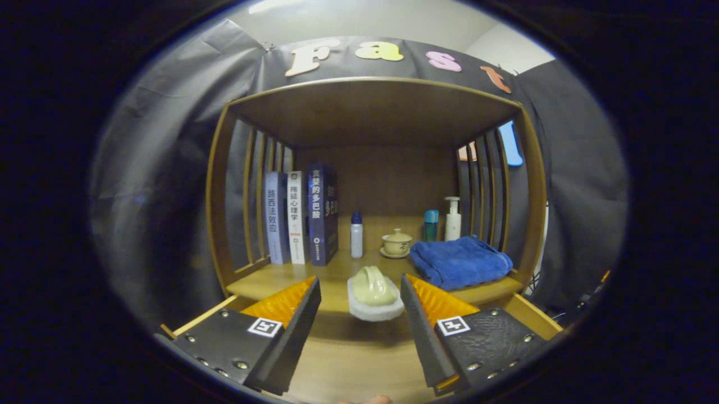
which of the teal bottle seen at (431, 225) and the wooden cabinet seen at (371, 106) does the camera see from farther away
teal bottle

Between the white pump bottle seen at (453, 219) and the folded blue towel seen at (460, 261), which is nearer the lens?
folded blue towel

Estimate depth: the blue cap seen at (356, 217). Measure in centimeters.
45.8

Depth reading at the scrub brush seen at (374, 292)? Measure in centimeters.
21.1

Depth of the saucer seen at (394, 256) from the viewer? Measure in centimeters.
43.4

